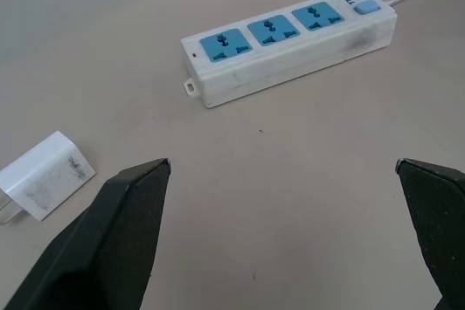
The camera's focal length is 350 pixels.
If the blue switch is to end up where the power strip is now, must it go right or left in the camera view?
left
Which side of the power strip, left or right from the camera's view, is farther from the blue switch for a hand to reach in?
left
If fog creeps into the image from the bottom edge, which of the power strip or the blue switch is swallowed first?
the power strip
